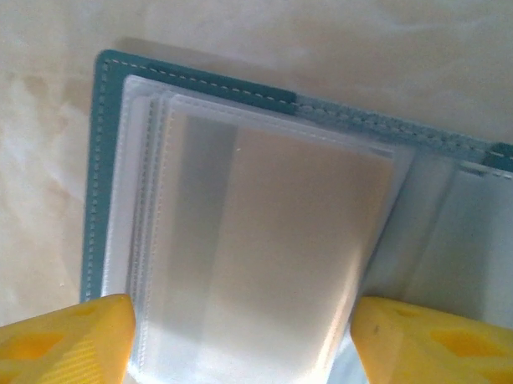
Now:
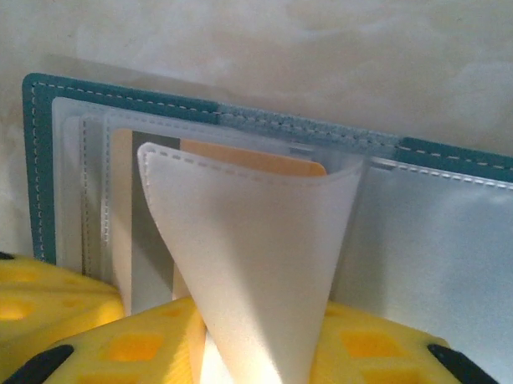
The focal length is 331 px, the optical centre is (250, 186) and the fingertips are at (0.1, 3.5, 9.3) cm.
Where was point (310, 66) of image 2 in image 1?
[396, 61]
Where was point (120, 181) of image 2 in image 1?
[178, 171]
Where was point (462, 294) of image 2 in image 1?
out of view
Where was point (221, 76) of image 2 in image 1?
[298, 66]
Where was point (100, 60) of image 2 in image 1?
[170, 41]
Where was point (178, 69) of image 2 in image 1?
[253, 55]
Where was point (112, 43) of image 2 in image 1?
[184, 25]
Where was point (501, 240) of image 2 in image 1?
out of view
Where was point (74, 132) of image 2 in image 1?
[141, 113]
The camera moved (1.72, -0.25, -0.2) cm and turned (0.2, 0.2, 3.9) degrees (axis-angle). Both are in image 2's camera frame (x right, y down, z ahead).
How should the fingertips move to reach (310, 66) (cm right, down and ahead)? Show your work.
In image 1: (396, 61)
Lens distortion: small
With the camera's turn undone = (396, 61) rotated by (-0.2, -0.2, -3.9) degrees = (386, 53)
Shift in x = 386 - 310 = 76 px
Pixels from centre = 386 - 250 = 136 px
Depth = (focal length · move right - pixels from centre · move ahead) / shift = (331 · 1.72 - 136 · (-0.2)) / 76 = (569.32 - (-27.2)) / 76 = 596.52 / 76 = 7.8 cm
Right of the camera = (x - centre x) · depth / focal length = (310 - 250) · 7.8 / 331 = 1.4 cm
Down from the camera = (y - centre y) · depth / focal length = (66 - 186) · 7.8 / 331 = -2.8 cm
Offset = (right, down, depth) - fingertips = (1.4, -2.8, 7.8) - (0.1, 3.5, 9.3) = (1.3, -6.3, -1.5) cm
Is that point where the fingertips would close? no
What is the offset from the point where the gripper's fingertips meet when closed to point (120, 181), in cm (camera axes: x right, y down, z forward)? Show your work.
In image 1: (178, 171)
Lens distortion: small
With the camera's turn undone = (178, 171) rotated by (-0.2, -0.2, -3.9) degrees = (176, 177)
Shift in x = 176 - 120 = 56 px
Pixels from centre = 176 - 250 = -74 px
Depth = (focal length · move right - pixels from centre · move ahead) / shift = (331 · 1.72 - (-74) · (-0.2)) / 56 = (569.32 - 14.8) / 56 = 554.52 / 56 = 9.9 cm
Right of the camera = (x - centre x) · depth / focal length = (120 - 250) · 9.9 / 331 = -3.9 cm
Down from the camera = (y - centre y) · depth / focal length = (181 - 186) · 9.9 / 331 = -0.1 cm
Offset = (right, down, depth) - fingertips = (-3.9, -0.1, 9.9) - (0.1, 3.5, 9.3) = (-4.0, -3.6, 0.6) cm
Is that point where the fingertips would close? no
